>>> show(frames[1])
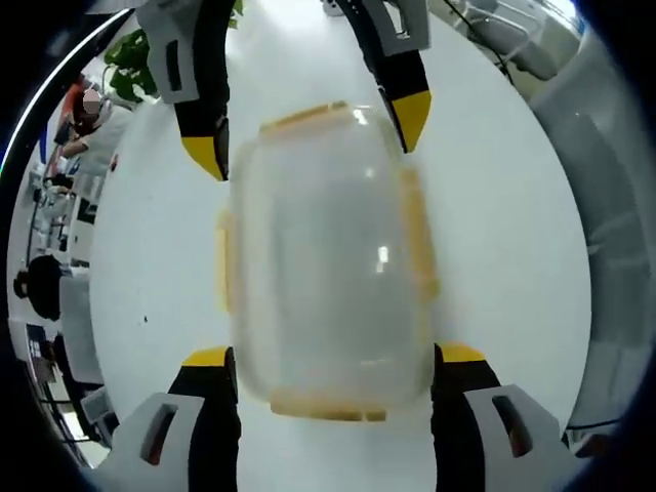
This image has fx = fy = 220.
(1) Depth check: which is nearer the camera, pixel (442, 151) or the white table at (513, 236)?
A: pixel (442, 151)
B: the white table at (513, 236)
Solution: B
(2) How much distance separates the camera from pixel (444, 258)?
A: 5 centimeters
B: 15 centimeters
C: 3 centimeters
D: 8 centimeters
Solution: B
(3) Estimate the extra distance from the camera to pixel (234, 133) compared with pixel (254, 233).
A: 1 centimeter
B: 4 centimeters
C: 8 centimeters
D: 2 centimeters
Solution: B
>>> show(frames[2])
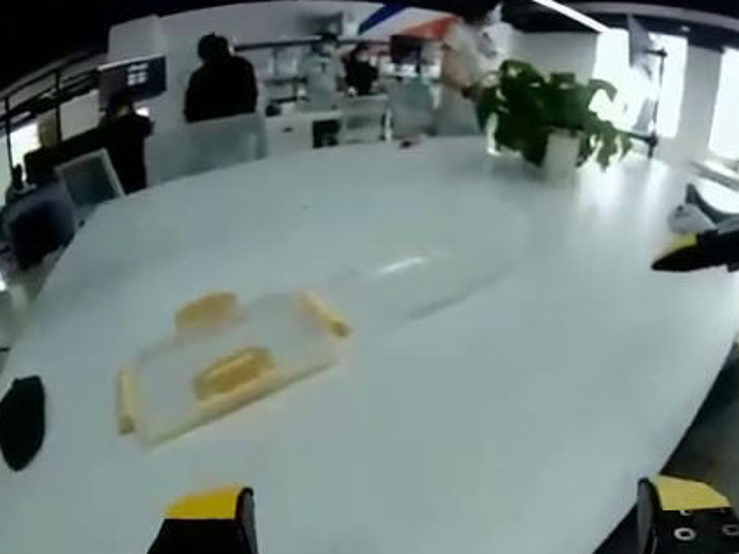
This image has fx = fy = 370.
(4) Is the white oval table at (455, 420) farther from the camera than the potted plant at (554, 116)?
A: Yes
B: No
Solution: B
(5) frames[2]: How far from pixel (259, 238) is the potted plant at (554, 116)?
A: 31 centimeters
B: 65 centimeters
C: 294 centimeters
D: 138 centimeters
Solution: B
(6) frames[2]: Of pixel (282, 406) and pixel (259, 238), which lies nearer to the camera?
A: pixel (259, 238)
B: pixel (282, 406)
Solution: B
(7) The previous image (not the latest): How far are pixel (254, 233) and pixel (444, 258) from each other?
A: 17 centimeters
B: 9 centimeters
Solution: A
